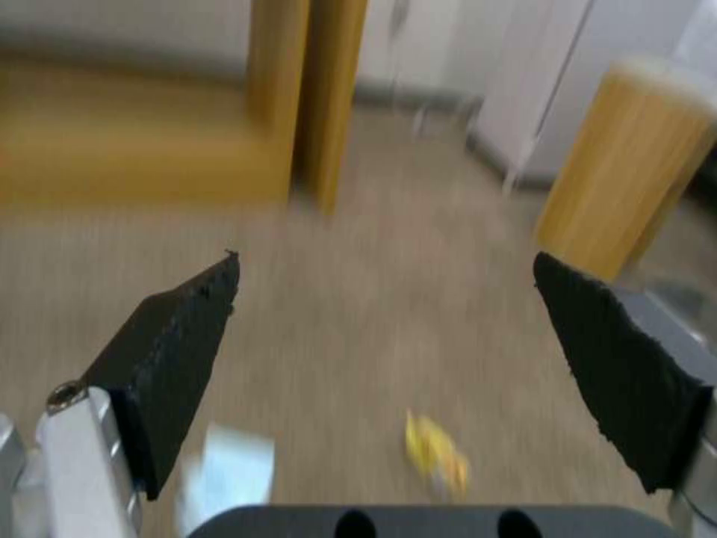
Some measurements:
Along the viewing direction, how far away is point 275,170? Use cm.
82.5 cm
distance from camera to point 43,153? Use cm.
61.9 cm
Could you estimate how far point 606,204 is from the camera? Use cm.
93.0 cm
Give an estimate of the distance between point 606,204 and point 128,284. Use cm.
108.9 cm
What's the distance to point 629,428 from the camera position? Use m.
0.084 m
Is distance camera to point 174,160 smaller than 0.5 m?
no
